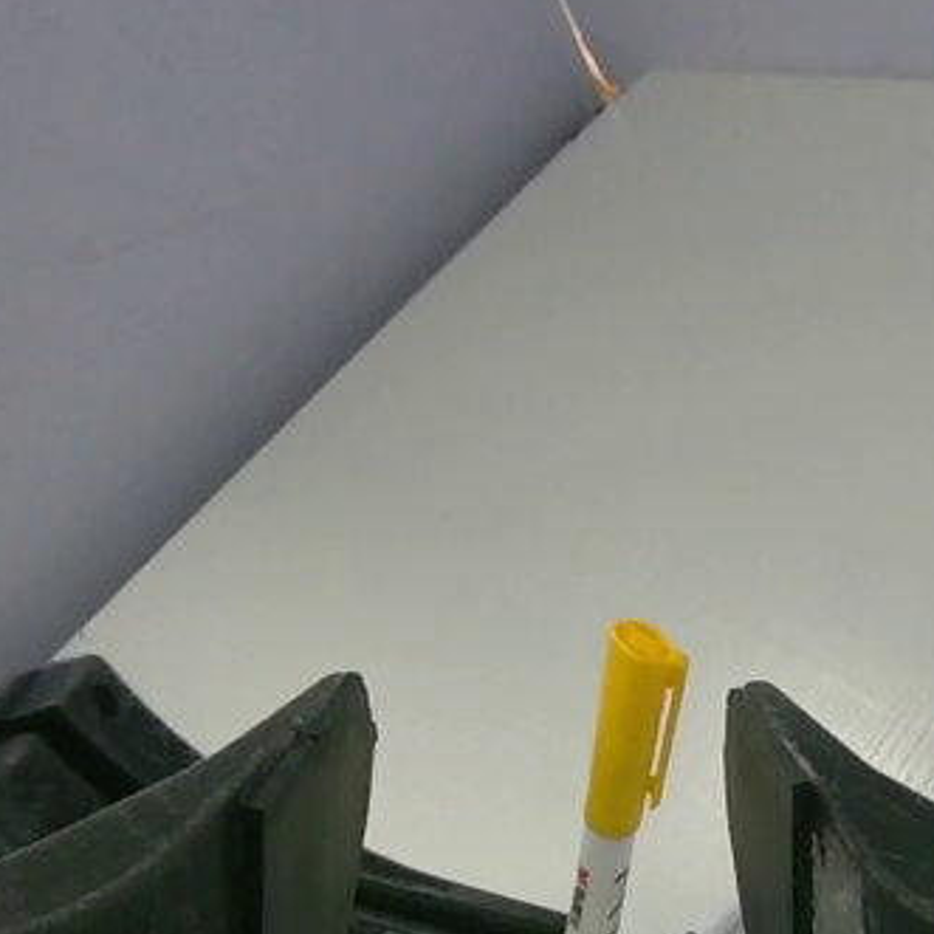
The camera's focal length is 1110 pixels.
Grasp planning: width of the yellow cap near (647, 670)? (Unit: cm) 1.4
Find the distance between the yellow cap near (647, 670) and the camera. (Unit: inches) 7.6
